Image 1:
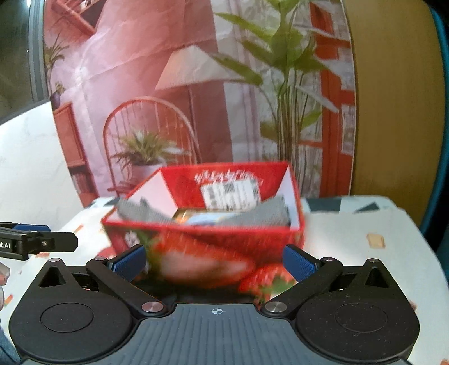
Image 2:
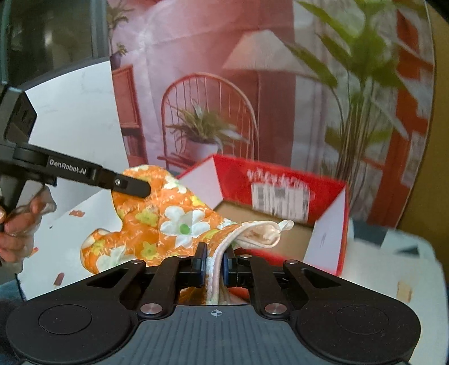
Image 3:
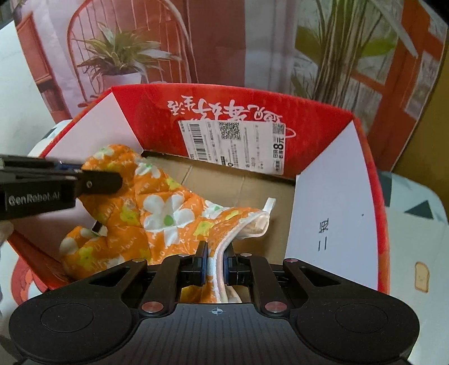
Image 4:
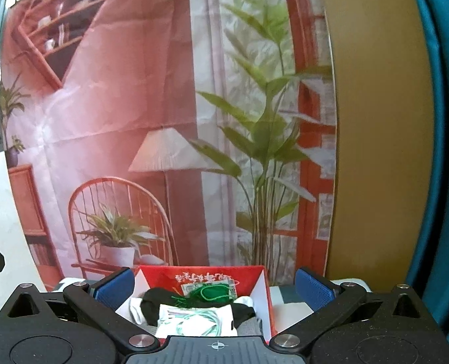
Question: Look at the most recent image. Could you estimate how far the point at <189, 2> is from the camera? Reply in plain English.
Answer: The image puts the point at <189, 2> at a depth of 59.4 centimetres.

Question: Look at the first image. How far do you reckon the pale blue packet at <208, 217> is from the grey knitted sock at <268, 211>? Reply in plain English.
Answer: Going straight from the pale blue packet at <208, 217> to the grey knitted sock at <268, 211> covers 21.4 centimetres.

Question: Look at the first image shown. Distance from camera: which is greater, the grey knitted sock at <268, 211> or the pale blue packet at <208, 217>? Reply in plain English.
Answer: Out of the grey knitted sock at <268, 211> and the pale blue packet at <208, 217>, the one further from the camera is the pale blue packet.

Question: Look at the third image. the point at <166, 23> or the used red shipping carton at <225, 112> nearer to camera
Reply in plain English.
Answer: Looking at the point at <166, 23> and the used red shipping carton at <225, 112>, what sits nearer the lens is the used red shipping carton at <225, 112>.

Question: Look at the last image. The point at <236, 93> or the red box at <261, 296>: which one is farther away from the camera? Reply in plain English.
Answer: Seen from the camera, of the point at <236, 93> and the red box at <261, 296> the further one is the point at <236, 93>.

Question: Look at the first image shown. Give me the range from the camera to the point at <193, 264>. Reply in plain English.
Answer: The distance between the lens and the point at <193, 264> is 29.7 centimetres.

